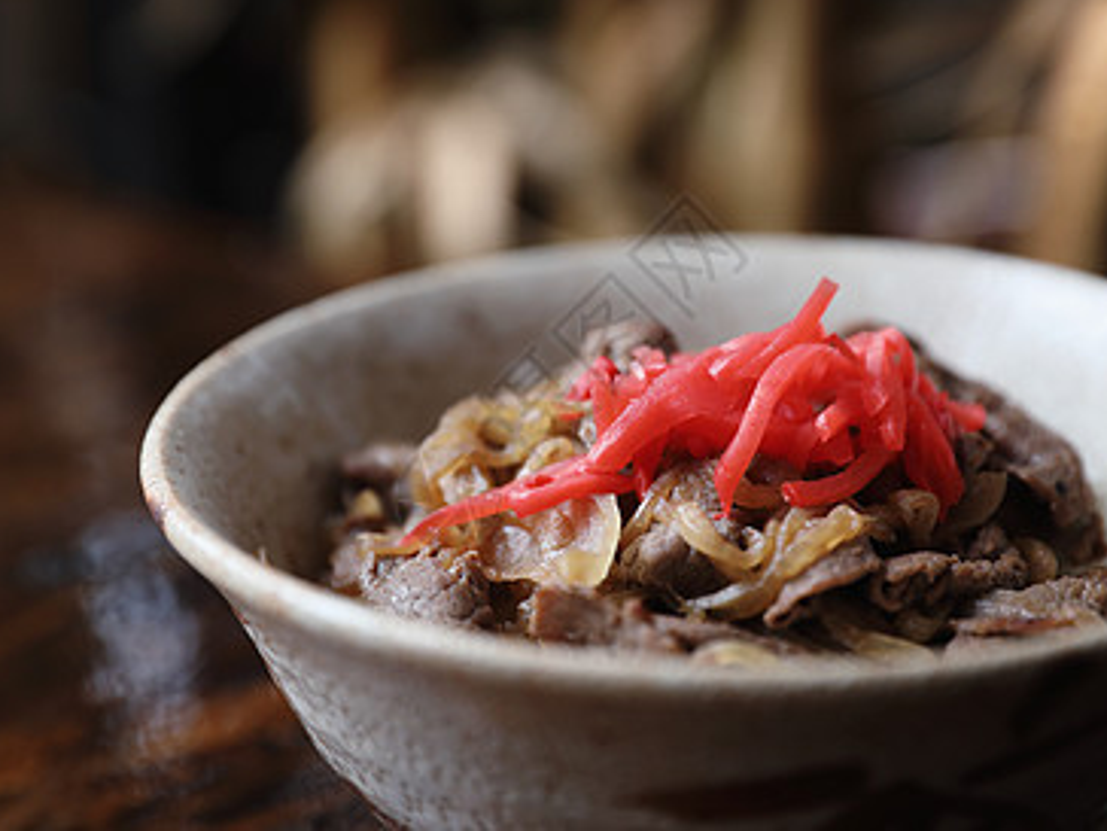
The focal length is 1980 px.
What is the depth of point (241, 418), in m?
0.300
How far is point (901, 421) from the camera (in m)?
0.269
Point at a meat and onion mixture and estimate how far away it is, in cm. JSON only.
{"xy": [737, 506], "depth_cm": 26.7}
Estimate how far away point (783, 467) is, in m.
0.269
